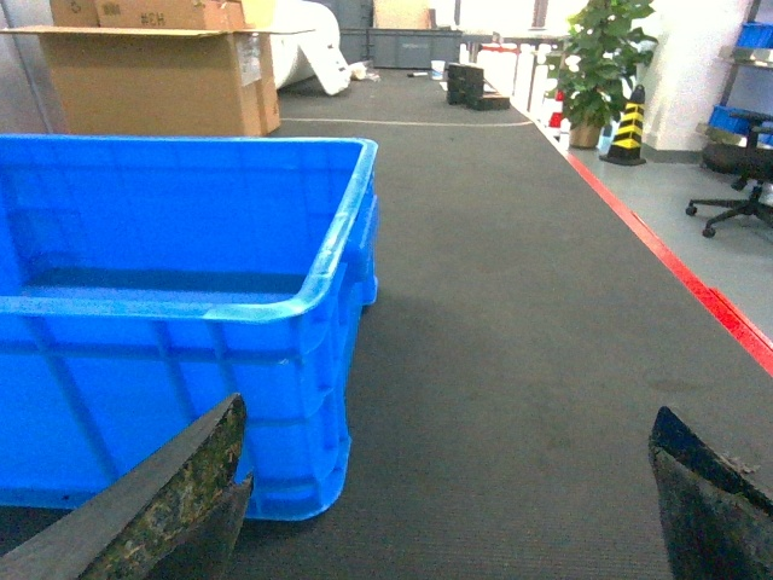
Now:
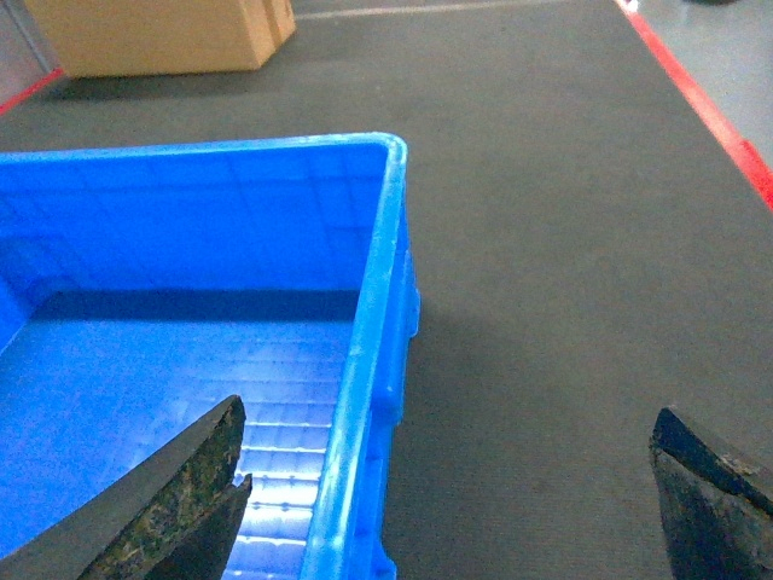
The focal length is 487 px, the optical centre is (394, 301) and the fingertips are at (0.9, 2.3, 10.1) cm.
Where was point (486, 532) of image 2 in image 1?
[427, 423]
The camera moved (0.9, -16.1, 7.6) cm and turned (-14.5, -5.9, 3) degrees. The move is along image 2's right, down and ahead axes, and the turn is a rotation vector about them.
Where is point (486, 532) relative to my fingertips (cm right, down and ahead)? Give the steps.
Match in image 1: (427, 423)
Lens distortion: small
Without the rotation = (427, 423) rotated by (14.5, 5.9, -3) degrees = (479, 295)
Parallax in y = 295 - 532 = -237 px
Pixels from centre = 295 - 301 = -6 px
Depth = (focal length · move down - pixels from centre · move ahead) / parallax = (487 · (-16.1) - (-6) · 7.6) / (-237) = (-7840.7 - (-45.6)) / (-237) = -7795.1 / (-237) = 32.9 cm
Right of the camera = (x - centre x) · depth / focal length = (486 - 394) · 32.9 / 487 = 6.2 cm
Down from the camera = (y - centre y) · depth / focal length = (532 - 301) · 32.9 / 487 = 15.6 cm
From the fingertips = (right, down, depth) - fingertips = (6.2, 15.6, 32.9) - (0.9, 2.3, 10.1) = (5.3, 13.3, 22.8) cm
Is that point where the fingertips would close? no
